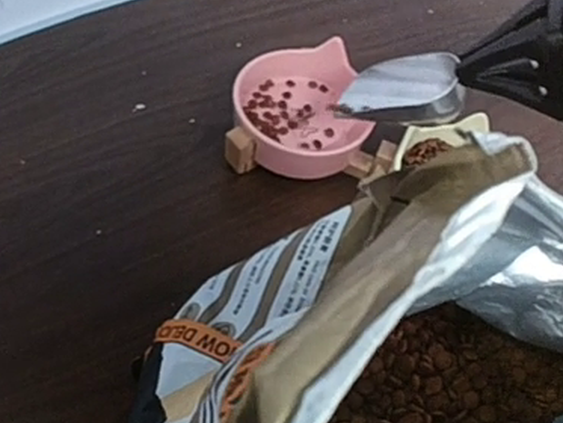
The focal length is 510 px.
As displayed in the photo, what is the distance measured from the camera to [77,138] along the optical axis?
45.2 cm

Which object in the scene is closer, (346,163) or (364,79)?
(364,79)

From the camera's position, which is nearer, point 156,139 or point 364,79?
point 364,79

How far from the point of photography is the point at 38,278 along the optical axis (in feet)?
1.236

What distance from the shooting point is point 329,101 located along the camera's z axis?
1.585 ft

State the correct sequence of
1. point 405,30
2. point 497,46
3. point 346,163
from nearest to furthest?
point 497,46, point 346,163, point 405,30

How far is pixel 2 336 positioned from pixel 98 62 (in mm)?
307

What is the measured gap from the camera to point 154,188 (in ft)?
1.431

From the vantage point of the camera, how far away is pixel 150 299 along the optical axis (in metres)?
0.384

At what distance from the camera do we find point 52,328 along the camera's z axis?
0.359 metres

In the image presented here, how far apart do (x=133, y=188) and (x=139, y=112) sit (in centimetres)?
8.9

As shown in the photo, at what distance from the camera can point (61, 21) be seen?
1.766 ft

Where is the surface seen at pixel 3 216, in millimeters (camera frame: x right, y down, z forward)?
(-243, 5, 400)

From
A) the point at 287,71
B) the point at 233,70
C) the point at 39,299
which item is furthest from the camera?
the point at 233,70

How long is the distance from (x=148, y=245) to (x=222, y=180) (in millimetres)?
90

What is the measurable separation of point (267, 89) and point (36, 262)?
26.3 centimetres

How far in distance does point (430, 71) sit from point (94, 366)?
327mm

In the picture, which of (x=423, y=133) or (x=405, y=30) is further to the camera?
(x=405, y=30)

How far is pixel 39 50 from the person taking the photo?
50.9 centimetres

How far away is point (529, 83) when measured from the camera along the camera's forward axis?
0.289m

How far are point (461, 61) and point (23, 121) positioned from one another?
402mm

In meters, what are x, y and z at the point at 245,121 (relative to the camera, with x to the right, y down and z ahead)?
(-0.030, -0.074, 0.416)

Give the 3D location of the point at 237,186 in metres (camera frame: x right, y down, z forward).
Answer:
(-0.039, -0.022, 0.449)
